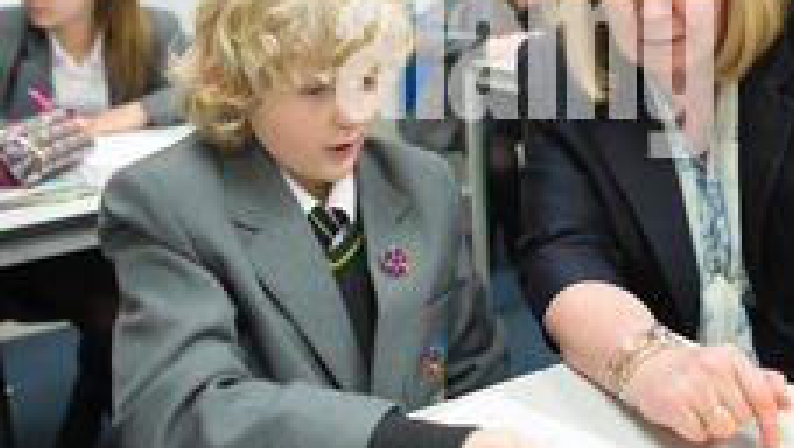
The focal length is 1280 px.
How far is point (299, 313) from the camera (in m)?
1.301
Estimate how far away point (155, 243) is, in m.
1.263
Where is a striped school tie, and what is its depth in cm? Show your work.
Pixel: (348, 271)
Opposite edges: (330, 208), (369, 365)
Size in the image = √((369 − 330)² + (365 − 208)²) = 162 px
True size ≈ 17.5 cm
Depth = focal length × true size / size in the image = 1280 × 17.5 / 162 = 138.3 cm
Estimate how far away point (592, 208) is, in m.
1.547
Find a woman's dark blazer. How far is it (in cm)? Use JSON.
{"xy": [792, 194], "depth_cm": 150.9}
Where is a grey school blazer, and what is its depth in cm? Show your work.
Pixel: (281, 316)
Opposite edges: (117, 337), (484, 292)
Size in the image = √((484 − 117)² + (337 − 292)²) = 370 px
True size ≈ 36.9 cm
Depth = focal length × true size / size in the image = 1280 × 36.9 / 370 = 127.7 cm
